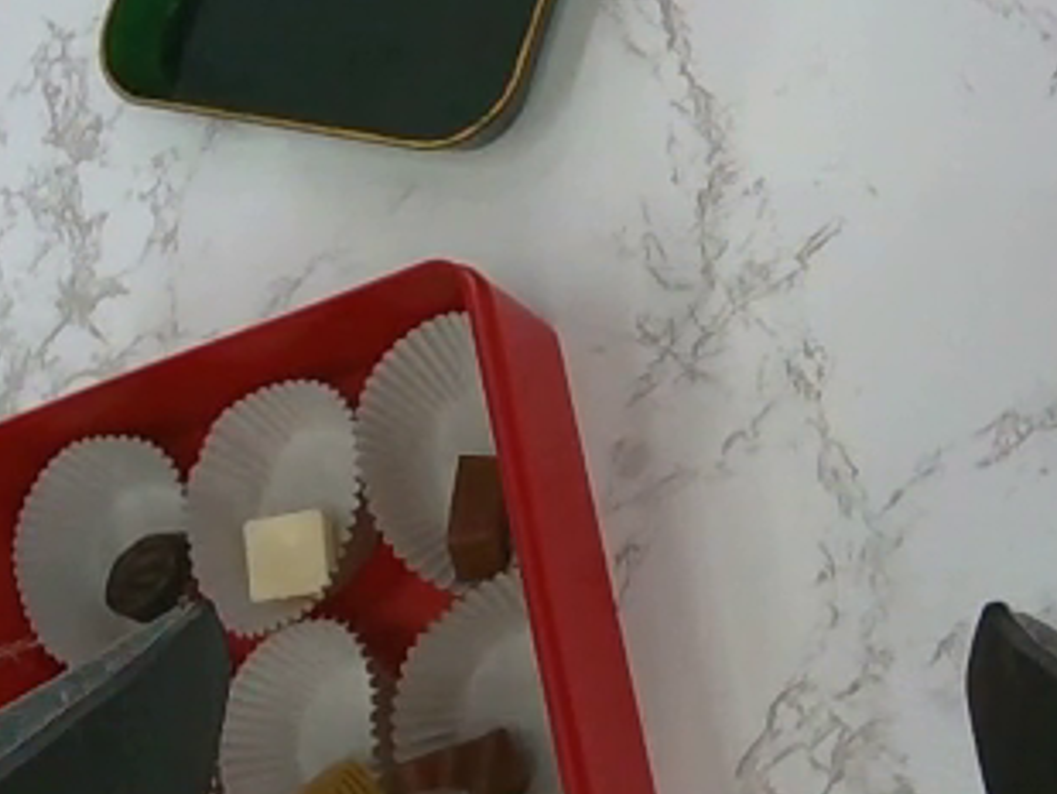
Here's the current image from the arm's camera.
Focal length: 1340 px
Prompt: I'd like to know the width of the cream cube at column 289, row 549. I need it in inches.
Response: I'd put it at 1.1 in.

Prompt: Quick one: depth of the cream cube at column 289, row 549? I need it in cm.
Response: The depth is 43.4 cm.

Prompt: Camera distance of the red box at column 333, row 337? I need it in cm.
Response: It's roughly 41.9 cm from the lens.

